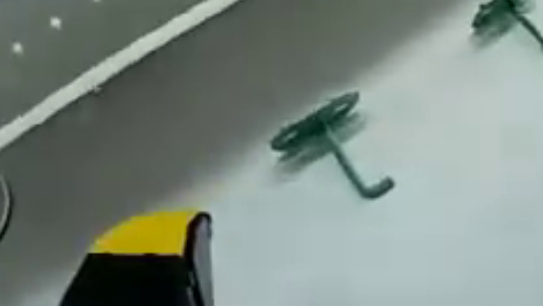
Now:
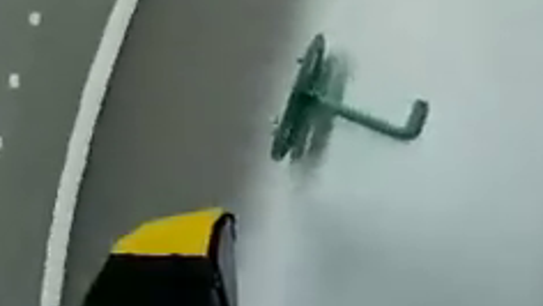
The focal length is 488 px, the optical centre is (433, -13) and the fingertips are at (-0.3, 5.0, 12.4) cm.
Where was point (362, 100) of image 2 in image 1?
[355, 152]
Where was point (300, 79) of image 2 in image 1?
[322, 111]
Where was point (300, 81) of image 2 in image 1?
[322, 112]
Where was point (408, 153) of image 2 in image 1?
[363, 207]
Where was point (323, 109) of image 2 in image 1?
[325, 142]
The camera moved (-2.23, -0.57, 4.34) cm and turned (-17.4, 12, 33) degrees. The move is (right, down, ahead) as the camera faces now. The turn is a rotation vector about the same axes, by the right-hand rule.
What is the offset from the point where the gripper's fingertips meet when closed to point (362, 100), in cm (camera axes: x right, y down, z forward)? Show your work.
Match in image 1: (355, 152)
Lens distortion: too large to triangulate
Estimated depth ≈ 16.4 cm
Right of the camera = (x − centre x) × depth ÷ focal length = (362 − 433) × 16.4 ÷ 488 = -2.4 cm
Down from the camera = (y − centre y) × depth ÷ focal length = (100 − (-13)) × 16.4 ÷ 488 = 3.8 cm
Offset = (right, down, depth) − fingertips = (-2.4, 3.8, 16.4) − (-0.3, 5.0, 12.4) = (-2.1, -1.2, 4.0) cm
If I closed now, would that point be between the fingertips? no
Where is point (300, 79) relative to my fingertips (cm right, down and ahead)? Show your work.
Match in image 1: (322, 111)
Lens distortion: too large to triangulate
Estimated depth ≈ 15.4 cm
Right of the camera ≈ -4.4 cm
Down from the camera ≈ 3.0 cm
Offset = (right, down, depth) − fingertips = (-4.4, 3.0, 15.4) − (-0.3, 5.0, 12.4) = (-4.1, -2.0, 3.0) cm
If I closed now, would that point be between the fingertips? no
